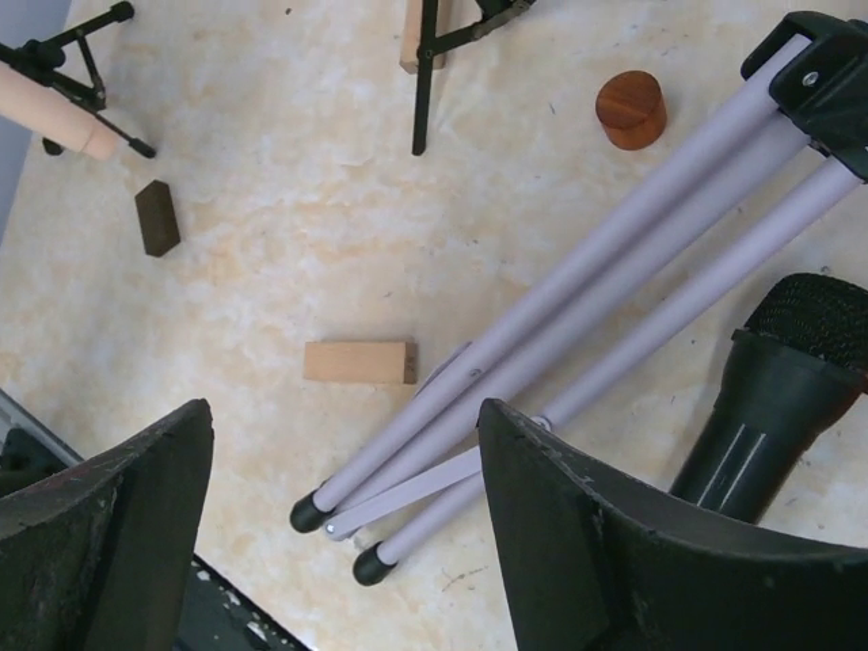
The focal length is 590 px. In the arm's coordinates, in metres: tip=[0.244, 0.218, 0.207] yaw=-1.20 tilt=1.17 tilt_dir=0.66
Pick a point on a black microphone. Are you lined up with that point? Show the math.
Black microphone: at (810, 345)
Going straight down, the gripper lands at: (553, 433)
Error right in the image ≈ 0.110 m
Error up in the image ≈ 0.030 m
Image right, in the arm's axes = (cos(yaw), sin(yaw)) = (cos(-1.20), sin(-1.20)) = (0.362, -0.932)
Image up, in the arm's axes = (-sin(yaw), cos(yaw)) = (0.932, 0.362)
Move = error right * image right + error up * image up = 0.110 * (0.362, -0.932) + 0.030 * (0.932, 0.362) = (0.068, -0.092) m
New position = tip + move = (0.244, 0.218) + (0.068, -0.092) = (0.312, 0.126) m
Length of the move = sqrt(0.068^2 + (-0.092)^2) = 0.114 m
Lined up (within 0.02 m)? 0.114 >= 0.02, so no
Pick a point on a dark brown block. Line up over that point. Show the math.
Dark brown block: at (155, 197)
Going straight down, the gripper lands at: (553, 433)
Error right in the image ≈ -0.312 m
Error up in the image ≈ 0.201 m
Image right, in the arm's axes = (cos(yaw), sin(yaw)) = (cos(-1.20), sin(-1.20)) = (0.362, -0.932)
Image up, in the arm's axes = (-sin(yaw), cos(yaw)) = (0.932, 0.362)
Move = error right * image right + error up * image up = -0.312 * (0.362, -0.932) + 0.201 * (0.932, 0.362) = (0.074, 0.364) m
New position = tip + move = (0.244, 0.218) + (0.074, 0.364) = (0.318, 0.582) m
Length of the move = sqrt(0.074^2 + 0.364^2) = 0.371 m
Already lined up (within 0.02 m)? 0.371 >= 0.02, so no
